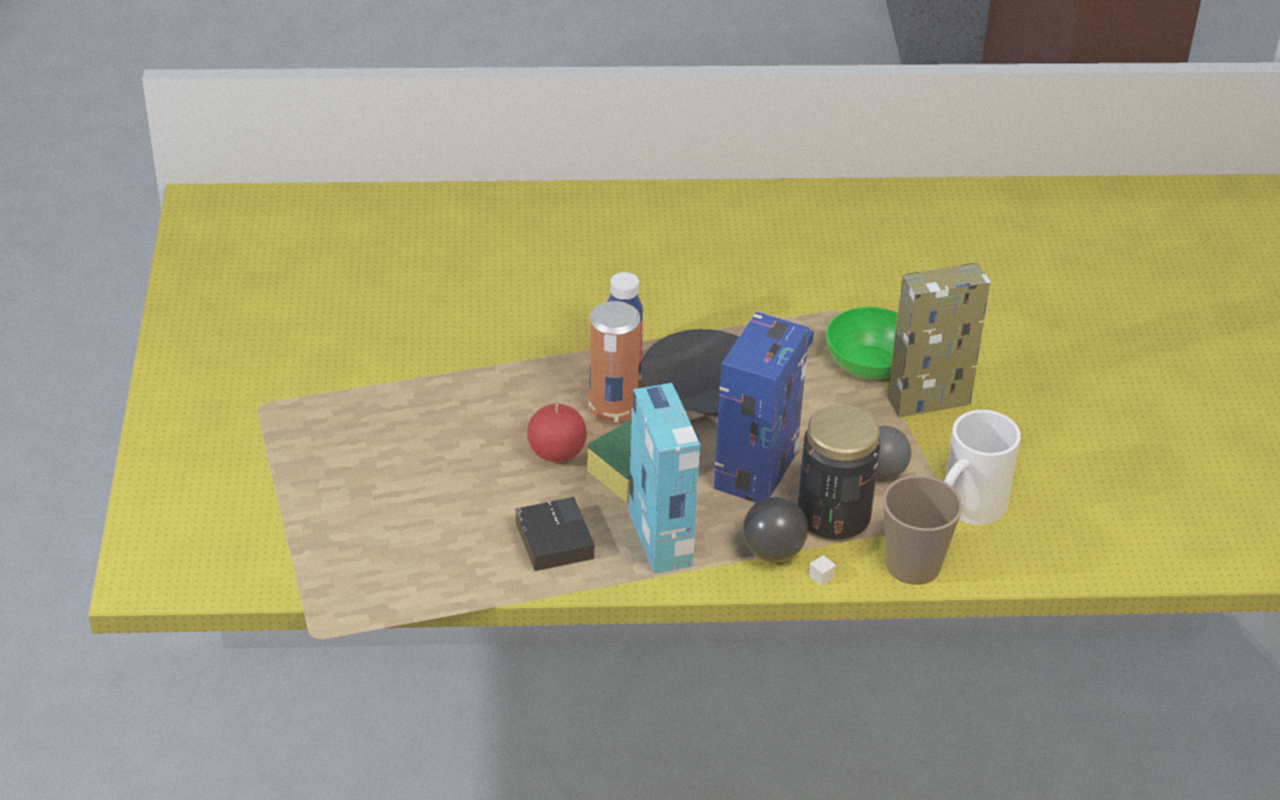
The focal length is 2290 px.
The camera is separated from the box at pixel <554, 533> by 8 feet.
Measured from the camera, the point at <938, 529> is 7 feet away.
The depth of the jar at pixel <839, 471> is 8 feet.
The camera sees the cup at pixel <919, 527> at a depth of 8 feet.
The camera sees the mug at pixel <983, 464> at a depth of 8 feet.
